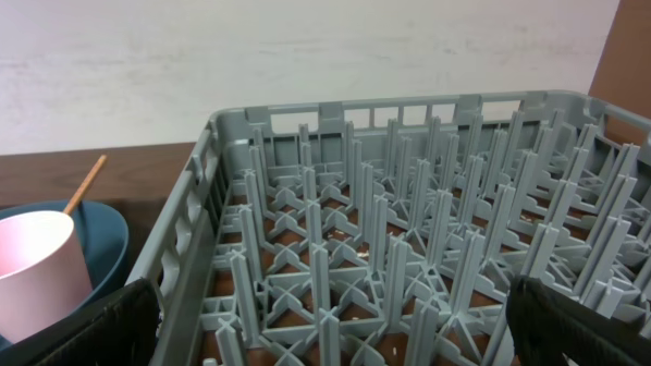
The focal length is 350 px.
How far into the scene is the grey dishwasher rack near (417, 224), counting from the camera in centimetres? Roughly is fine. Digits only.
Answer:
36
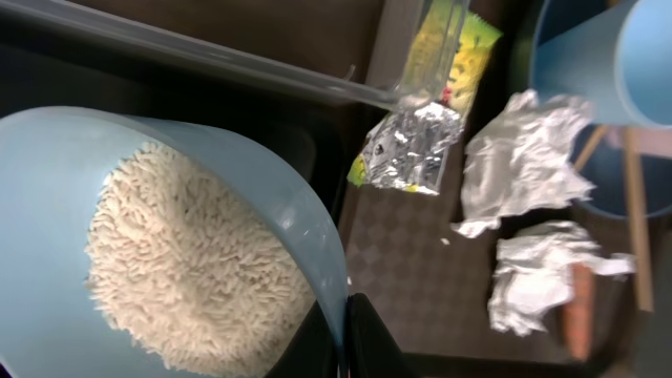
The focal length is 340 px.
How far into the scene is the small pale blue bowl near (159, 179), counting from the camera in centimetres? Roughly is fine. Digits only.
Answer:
11
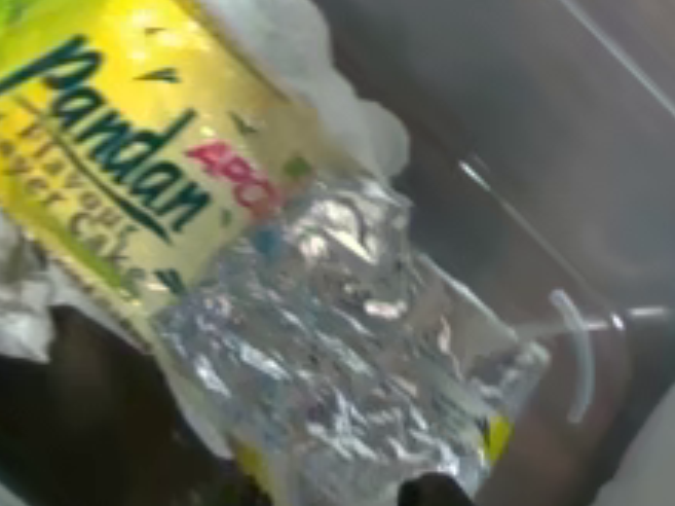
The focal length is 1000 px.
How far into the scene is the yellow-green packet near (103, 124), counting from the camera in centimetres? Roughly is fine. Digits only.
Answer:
18
